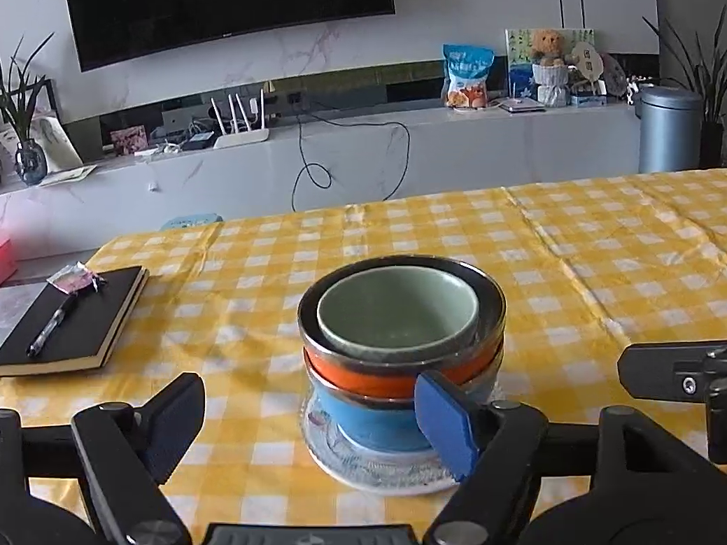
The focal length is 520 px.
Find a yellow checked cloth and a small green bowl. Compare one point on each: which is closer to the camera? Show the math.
Yellow checked cloth: at (600, 266), depth ≈ 51.7 cm
Small green bowl: at (394, 313), depth ≈ 34.1 cm
Depths: 34.1 < 51.7
Closer to the camera: small green bowl
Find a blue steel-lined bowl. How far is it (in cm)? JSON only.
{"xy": [374, 424], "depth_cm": 28.5}
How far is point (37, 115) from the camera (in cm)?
188.3
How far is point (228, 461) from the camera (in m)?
0.357
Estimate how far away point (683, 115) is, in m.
1.398
